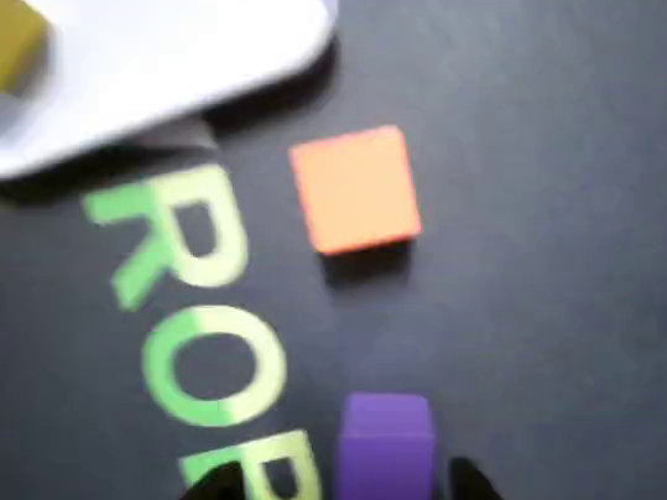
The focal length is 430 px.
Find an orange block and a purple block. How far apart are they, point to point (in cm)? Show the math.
Orange block: at (355, 186), depth: about 10.0 cm
Purple block: at (386, 446), depth: about 10.6 cm
Offset in the image plane: about 6.3 cm
Depth offset = 10.6 - 10.0 = 0.6 cm
Straight-line distance = sqrt(offset in the image plane^2 + depth offset^2) = sqrt(6.3^2 + 0.6^2) = 6.3 cm
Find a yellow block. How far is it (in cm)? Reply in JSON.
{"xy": [22, 26], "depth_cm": 10.1}
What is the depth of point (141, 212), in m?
0.12
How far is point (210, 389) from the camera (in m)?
0.13
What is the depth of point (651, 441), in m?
0.14
